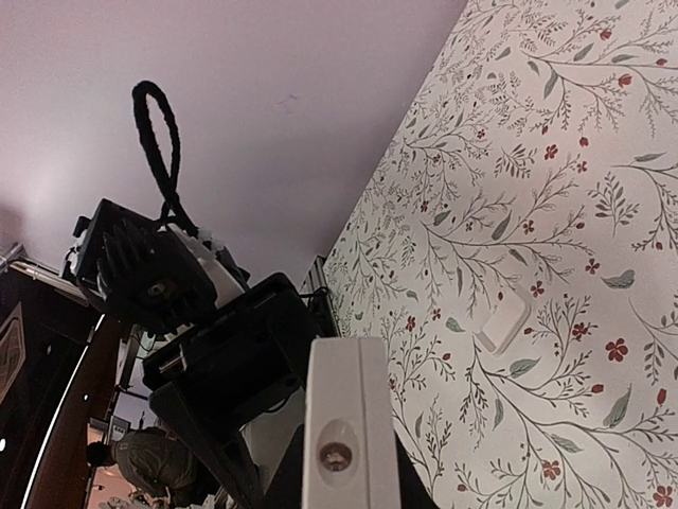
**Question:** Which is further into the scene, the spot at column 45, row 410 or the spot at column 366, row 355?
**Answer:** The spot at column 45, row 410

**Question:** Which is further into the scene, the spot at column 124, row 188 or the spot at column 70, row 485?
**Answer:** The spot at column 70, row 485

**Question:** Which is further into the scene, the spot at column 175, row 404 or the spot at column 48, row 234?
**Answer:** The spot at column 48, row 234

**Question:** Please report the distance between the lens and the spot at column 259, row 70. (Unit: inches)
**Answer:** 24.1 inches

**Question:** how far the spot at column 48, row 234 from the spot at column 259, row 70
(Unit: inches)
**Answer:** 24.7 inches

